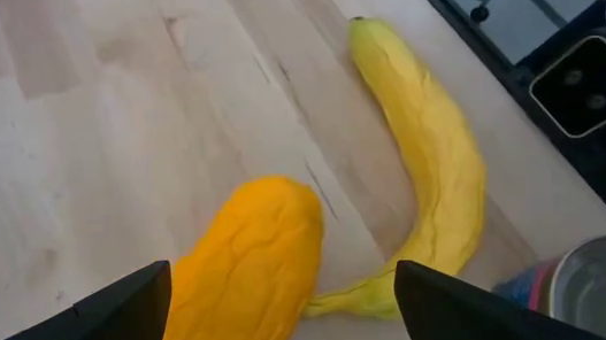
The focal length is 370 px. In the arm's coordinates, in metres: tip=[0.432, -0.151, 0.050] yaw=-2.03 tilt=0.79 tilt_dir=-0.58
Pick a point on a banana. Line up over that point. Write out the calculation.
Banana: at (434, 171)
Spot straight below the gripper: (279, 284)
Error right in the picture ≈ 0.078 m
Error up in the picture ≈ 0.059 m
Picture right, in the arm's axes = (cos(yaw), sin(yaw)) = (cos(-2.03), sin(-2.03)) = (-0.443, -0.896)
Picture up, in the arm's axes = (-sin(yaw), cos(yaw)) = (0.896, -0.443)
Move = error right × picture right + error up × picture up = 0.078 × (-0.443, -0.896) + 0.059 × (0.896, -0.443) = (0.018, -0.096) m
New position = tip + move = (0.432, -0.151) + (0.018, -0.096) = (0.450, -0.247) m
Distance to move = √(0.018² + (-0.096)²) = 0.098 m
Lined up before moving (within 0.02 m)? 0.098 ≥ 0.02, so no
